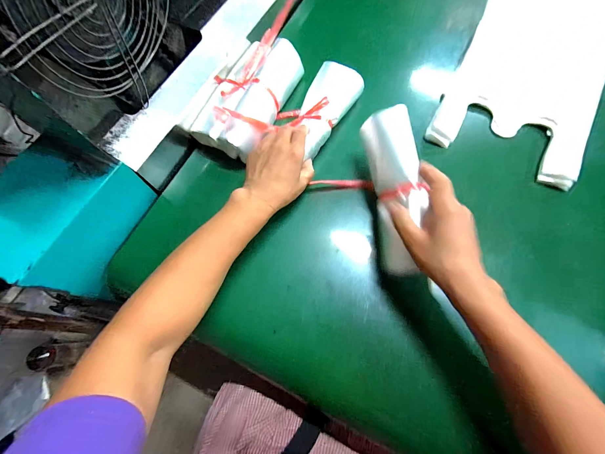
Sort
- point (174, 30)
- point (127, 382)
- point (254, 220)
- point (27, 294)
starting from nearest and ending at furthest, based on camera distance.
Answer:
1. point (127, 382)
2. point (254, 220)
3. point (174, 30)
4. point (27, 294)

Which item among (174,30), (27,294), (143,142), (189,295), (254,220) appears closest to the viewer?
(189,295)

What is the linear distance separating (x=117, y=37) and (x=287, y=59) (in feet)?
0.80

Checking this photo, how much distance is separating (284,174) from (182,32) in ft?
0.96

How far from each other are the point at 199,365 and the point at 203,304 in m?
0.72

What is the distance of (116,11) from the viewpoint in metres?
0.25

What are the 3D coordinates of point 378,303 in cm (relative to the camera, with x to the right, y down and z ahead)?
(9.6, 9.7, 32.8)

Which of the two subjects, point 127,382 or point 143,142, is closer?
point 127,382

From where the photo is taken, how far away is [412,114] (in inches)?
16.92

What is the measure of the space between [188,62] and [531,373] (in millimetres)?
527

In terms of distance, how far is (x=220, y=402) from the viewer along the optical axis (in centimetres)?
43.5

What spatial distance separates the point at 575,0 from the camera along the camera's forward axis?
42.7cm

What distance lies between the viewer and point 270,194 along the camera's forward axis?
320mm

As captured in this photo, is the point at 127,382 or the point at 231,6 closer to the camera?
the point at 127,382

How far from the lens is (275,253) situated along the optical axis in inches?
14.09

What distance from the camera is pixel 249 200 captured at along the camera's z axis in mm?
313

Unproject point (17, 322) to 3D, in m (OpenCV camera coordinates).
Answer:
(-0.716, 0.240, 0.655)

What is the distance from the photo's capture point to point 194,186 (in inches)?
17.24

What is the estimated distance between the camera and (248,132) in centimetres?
38.1

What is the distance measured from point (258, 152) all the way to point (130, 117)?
0.579ft

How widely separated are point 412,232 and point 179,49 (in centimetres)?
42.9

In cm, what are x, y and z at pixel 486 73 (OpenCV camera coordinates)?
(29.7, -24.8, 42.2)
